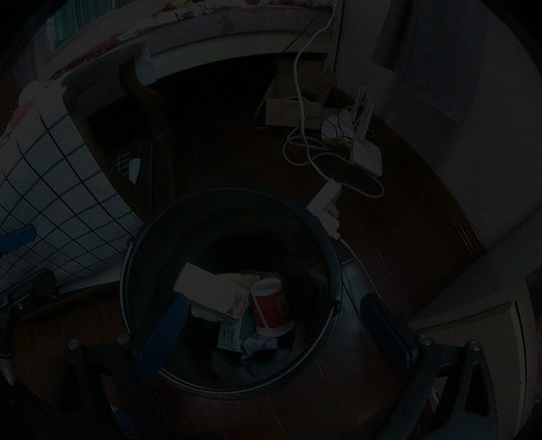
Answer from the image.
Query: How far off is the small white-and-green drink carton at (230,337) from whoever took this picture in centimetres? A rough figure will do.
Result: 31 centimeters.
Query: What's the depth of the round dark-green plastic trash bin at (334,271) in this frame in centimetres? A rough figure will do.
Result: 19 centimeters.
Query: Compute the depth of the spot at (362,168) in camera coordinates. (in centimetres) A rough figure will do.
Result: 57 centimeters.
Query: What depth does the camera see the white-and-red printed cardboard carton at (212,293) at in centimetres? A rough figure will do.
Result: 29 centimeters.
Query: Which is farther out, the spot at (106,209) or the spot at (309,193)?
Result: The spot at (309,193).
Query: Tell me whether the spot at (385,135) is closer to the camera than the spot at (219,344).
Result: Nope.
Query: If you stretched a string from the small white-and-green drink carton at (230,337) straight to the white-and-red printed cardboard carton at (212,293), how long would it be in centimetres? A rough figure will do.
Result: 9 centimeters.
